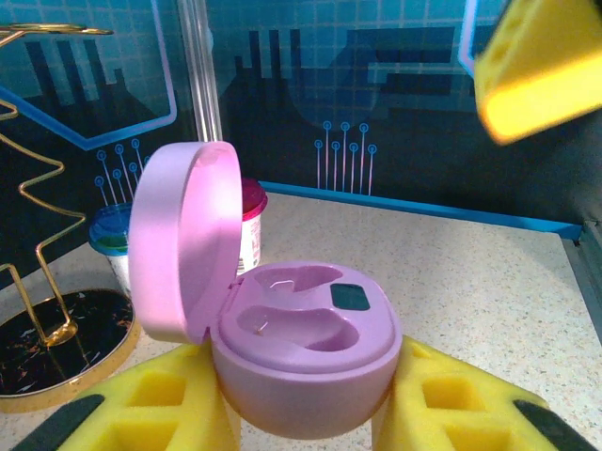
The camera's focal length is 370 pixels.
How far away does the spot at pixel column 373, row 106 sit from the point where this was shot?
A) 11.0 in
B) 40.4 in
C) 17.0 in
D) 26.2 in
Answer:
D
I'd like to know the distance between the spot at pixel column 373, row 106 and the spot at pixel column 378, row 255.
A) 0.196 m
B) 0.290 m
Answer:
B
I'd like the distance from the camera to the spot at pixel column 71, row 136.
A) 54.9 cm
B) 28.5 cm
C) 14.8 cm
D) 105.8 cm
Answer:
A
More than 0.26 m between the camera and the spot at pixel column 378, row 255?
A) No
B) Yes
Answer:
B
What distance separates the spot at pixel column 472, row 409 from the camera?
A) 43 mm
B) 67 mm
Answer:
B
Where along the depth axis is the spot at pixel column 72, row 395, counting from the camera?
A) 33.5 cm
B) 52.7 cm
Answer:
A
